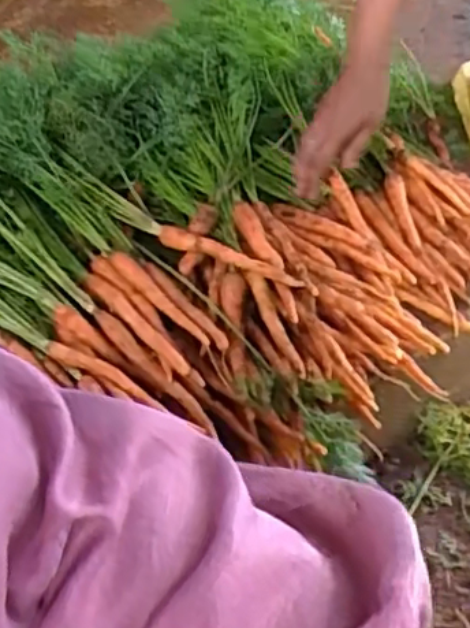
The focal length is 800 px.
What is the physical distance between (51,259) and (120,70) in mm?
261

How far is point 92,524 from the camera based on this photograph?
323 millimetres

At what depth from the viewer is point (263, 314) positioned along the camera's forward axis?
0.756 metres

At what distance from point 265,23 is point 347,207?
13.91 inches

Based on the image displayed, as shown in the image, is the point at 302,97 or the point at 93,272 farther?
the point at 302,97

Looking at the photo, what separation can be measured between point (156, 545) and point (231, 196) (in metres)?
0.539

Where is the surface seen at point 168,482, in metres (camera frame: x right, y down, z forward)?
(-0.029, 0.074, 0.357)

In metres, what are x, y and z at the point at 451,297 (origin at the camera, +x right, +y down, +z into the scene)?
(0.233, -0.019, 0.884)

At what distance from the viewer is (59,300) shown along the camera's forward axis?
74.1cm

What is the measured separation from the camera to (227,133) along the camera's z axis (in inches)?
36.74

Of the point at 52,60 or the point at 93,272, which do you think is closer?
the point at 93,272

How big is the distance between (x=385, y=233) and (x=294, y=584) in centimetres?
64.0

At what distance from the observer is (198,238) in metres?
0.779

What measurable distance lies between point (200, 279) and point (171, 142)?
20.0 centimetres

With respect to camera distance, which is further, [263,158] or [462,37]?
[462,37]

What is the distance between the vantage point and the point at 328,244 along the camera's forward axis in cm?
85.0

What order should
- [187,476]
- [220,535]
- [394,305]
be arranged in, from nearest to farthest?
[220,535], [187,476], [394,305]

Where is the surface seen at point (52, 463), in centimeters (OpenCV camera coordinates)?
(-7.5, 6.1, 32.9)

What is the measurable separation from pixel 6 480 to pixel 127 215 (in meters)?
0.559

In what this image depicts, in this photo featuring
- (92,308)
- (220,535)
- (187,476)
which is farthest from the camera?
(92,308)

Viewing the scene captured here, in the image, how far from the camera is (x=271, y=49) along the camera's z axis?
1.046m

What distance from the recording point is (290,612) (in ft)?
1.075

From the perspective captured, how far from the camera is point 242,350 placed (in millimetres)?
724
